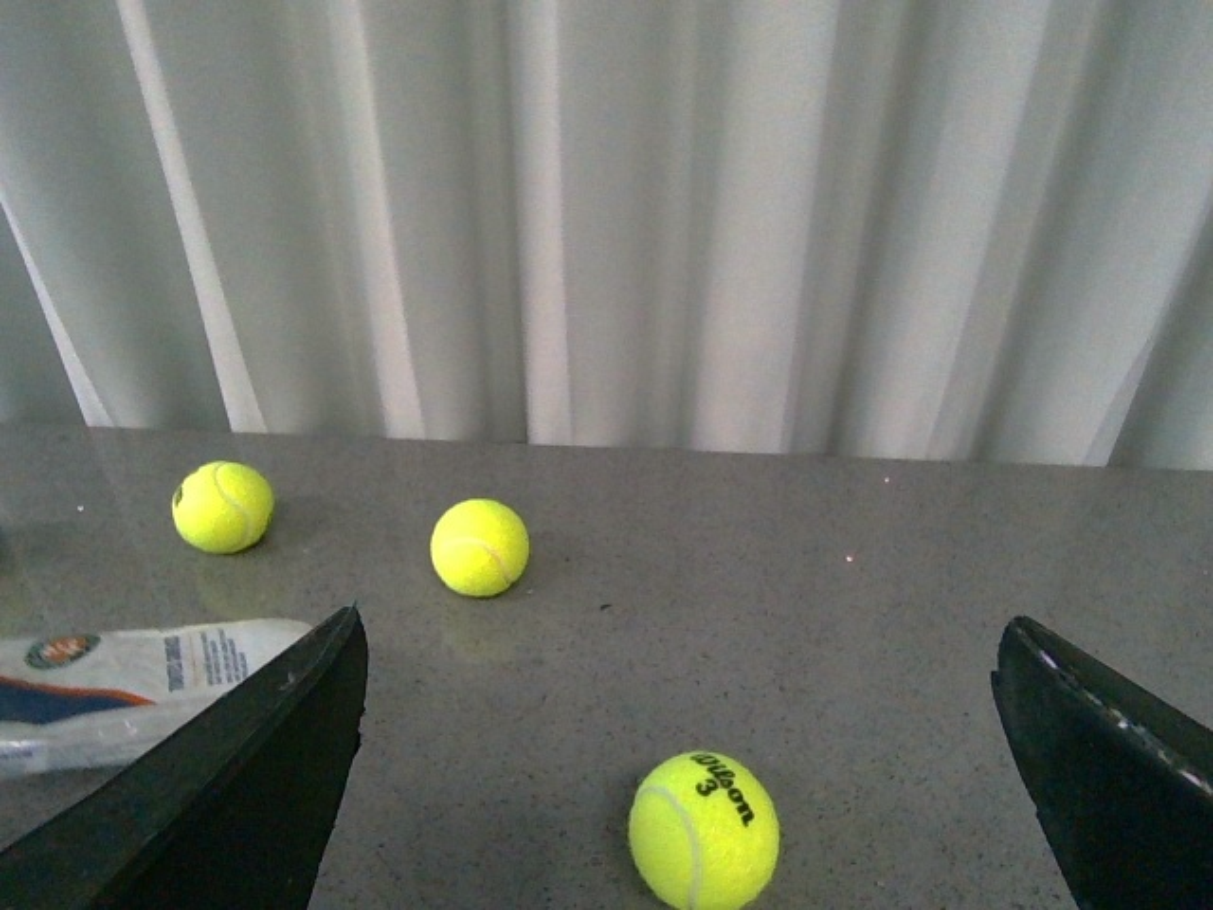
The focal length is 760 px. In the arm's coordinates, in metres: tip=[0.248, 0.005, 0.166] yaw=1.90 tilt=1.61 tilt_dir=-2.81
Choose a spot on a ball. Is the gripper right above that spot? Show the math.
Ball: at (702, 827)
Where the gripper would land: below the image
Offset right in the image ~ 0.028 m
Offset up in the image ~ 0.130 m
Image right, in the arm's axes = (cos(yaw), sin(yaw)) = (cos(1.90), sin(1.90)) = (-0.323, 0.946)
Image up, in the arm's axes = (-sin(yaw), cos(yaw)) = (-0.946, -0.323)
Move = offset right * image right + offset up * image up = 0.028 * (-0.323, 0.946) + 0.130 * (-0.946, -0.323) = (-0.132, -0.016) m
Target = tip + move = (0.248, 0.005) + (-0.132, -0.016) = (0.116, -0.011) m
Distance to move = sqrt((-0.132)**2 + (-0.016)**2) = 0.133 m
Lined up (within 0.02 m)? 0.133 >= 0.02, so no
